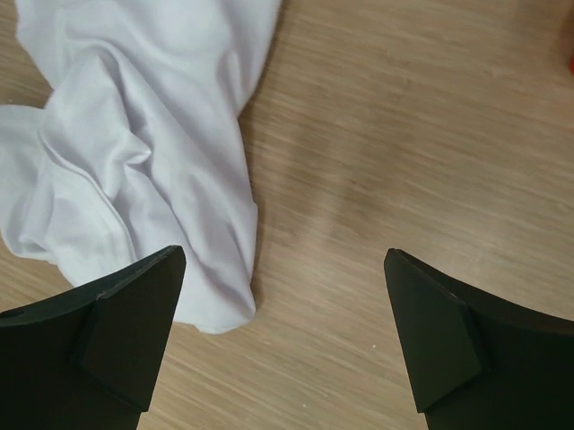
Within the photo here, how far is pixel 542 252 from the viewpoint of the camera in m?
0.234

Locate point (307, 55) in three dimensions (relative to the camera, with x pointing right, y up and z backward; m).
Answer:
(0.014, 0.115, -0.254)

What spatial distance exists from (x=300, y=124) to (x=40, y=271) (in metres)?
0.296

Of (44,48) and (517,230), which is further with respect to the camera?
(44,48)

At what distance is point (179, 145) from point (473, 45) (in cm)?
20.5

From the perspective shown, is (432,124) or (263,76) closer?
(432,124)

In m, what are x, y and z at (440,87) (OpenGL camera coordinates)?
(0.103, 0.086, -0.236)

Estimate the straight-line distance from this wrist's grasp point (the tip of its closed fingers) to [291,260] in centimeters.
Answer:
13.1

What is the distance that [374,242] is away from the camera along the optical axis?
0.261m

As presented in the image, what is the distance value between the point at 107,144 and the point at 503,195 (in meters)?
0.278

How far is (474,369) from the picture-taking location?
0.255 feet

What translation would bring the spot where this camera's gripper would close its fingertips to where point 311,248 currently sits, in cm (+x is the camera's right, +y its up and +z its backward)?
(2.1, -0.8, -12.4)

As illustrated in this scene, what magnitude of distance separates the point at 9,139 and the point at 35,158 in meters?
0.032

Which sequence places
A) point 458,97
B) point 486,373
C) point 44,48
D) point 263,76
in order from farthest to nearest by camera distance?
point 44,48, point 263,76, point 458,97, point 486,373

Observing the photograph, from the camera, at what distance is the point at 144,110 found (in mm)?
238

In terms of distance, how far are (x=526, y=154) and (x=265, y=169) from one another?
0.593 ft

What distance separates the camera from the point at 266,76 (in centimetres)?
26.4

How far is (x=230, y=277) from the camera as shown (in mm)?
259

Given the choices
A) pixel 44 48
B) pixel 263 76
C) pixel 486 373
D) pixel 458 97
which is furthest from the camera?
pixel 44 48

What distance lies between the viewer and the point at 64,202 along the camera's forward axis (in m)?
0.278

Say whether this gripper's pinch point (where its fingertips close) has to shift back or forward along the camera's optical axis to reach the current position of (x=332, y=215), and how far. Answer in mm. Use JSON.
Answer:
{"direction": "forward", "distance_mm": 116}

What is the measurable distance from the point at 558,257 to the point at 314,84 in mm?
205

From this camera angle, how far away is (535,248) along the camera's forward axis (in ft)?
0.769

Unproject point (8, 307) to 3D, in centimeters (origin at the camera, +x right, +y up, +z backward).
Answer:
(-29.3, -9.7, -36.3)

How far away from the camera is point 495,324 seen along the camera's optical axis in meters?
0.071

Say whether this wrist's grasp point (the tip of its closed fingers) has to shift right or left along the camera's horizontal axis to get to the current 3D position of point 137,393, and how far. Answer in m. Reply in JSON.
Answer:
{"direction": "left", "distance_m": 0.043}

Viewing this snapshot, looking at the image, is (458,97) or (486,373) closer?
(486,373)
